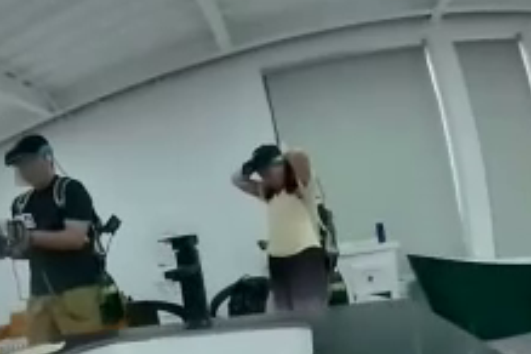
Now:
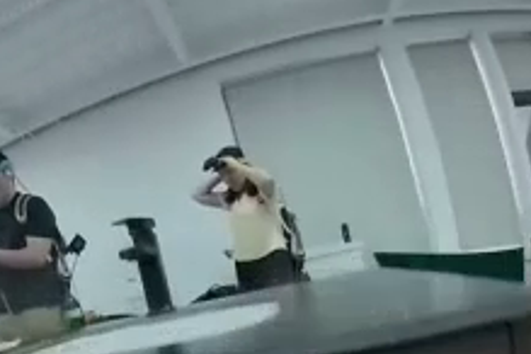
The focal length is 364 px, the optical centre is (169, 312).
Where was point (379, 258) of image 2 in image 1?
[412, 260]
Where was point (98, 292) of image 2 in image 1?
[134, 280]
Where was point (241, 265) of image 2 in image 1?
[274, 260]
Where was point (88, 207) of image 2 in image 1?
[124, 187]
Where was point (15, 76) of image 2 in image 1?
[55, 56]
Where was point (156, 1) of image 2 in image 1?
out of view
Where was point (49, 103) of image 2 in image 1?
[88, 83]
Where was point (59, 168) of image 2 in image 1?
[97, 148]
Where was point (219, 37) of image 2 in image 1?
[263, 24]
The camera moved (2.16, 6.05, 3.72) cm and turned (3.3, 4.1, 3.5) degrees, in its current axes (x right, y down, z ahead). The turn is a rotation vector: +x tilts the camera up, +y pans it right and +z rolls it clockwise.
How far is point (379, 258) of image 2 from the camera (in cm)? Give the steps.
In image 1: (412, 260)
Lens distortion: too large to triangulate
Depth by eye ≈ 258.5 cm
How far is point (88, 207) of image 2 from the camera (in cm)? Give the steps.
In image 1: (124, 187)
Lens distortion: small
With the camera's turn undone = (124, 187) rotated by (-3.3, -4.1, -3.5) degrees = (91, 212)
Shift in y = 212 - 207 = 5 px, too small to triangulate
Depth by eye ≈ 349.2 cm
